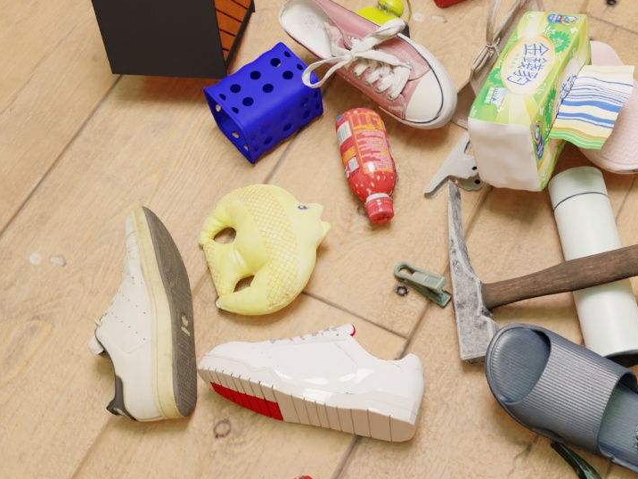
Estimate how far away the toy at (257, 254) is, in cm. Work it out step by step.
Opposite edges: (198, 236), (327, 236)
Real size across the line of sight ≈ 14.8 cm
Size in pixels = 327 - 198 = 129 px
Focal length ≈ 820 px
Distance = focal length · real size / size in pixels = 820 · 14.8 / 129 = 94.1 cm
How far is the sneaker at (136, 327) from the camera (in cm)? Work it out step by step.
Opposite edges: (135, 208), (146, 422)
Real size across the line of sight ≈ 23.4 cm
Size in pixels = √((146 - 135)² + (422 - 208)²) = 214 px
Distance = focal length · real size / size in pixels = 820 · 23.4 / 214 = 89.7 cm
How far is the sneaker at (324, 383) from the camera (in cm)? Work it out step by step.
Opposite edges: (201, 358), (422, 401)
Real size across the line of sight ≈ 24.0 cm
Size in pixels = √((422 - 201)² + (401 - 358)²) = 225 px
Distance = focal length · real size / size in pixels = 820 · 24.0 / 225 = 87.5 cm
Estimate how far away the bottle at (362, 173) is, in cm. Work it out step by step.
Opposite edges: (354, 108), (384, 223)
Real size across the line of sight ≈ 14.2 cm
Size in pixels = √((384 - 354)² + (223 - 108)²) = 119 px
Distance = focal length · real size / size in pixels = 820 · 14.2 / 119 = 97.8 cm
